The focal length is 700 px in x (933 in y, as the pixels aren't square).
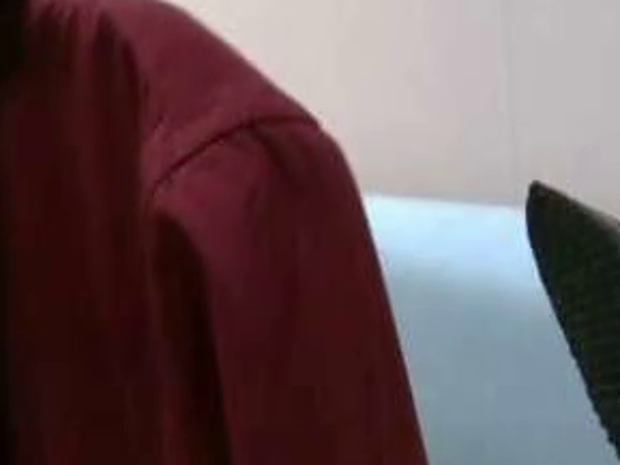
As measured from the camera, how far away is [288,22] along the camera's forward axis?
83.8 cm

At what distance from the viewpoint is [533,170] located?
28.73 inches

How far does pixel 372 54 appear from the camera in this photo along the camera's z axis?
78.9 centimetres

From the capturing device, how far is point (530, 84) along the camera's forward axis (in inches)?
27.80

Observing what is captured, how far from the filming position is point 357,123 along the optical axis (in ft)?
2.71

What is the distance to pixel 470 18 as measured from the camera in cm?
71.8

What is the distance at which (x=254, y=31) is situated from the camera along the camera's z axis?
87.1 cm

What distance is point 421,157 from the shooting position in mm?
793

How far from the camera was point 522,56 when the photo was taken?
0.70 meters
